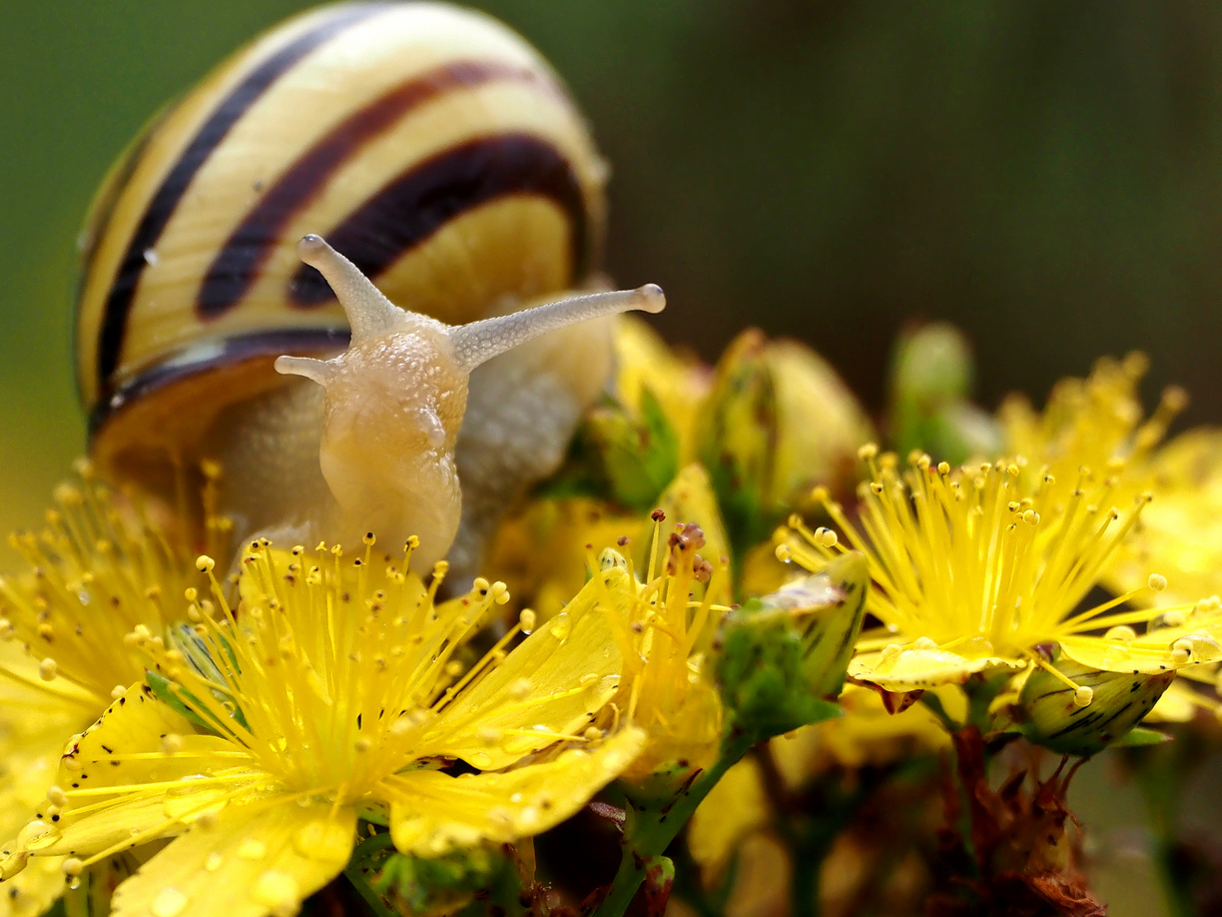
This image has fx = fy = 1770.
Where along the depth axis is the yellow flower at (x=670, y=648), counting from the camera? I need it in centimetres. Just the number.

5.5

Where along the depth axis is the yellow petal at (x=500, y=799), counting from the camera? I need it in centimetres. Just the number.

5.2

Where along the depth axis is the snail shell at (x=382, y=198), counting from the camera? I need it in centimetres. Just the number.

6.9

Where along the depth axis is the green flower bud at (x=775, y=431), counting from the camera? I need it in centimetres. Just the number.

7.2

open gripper how much for the snail shell at (x=382, y=198)? I need it in centimetres. Just the number.

2.0

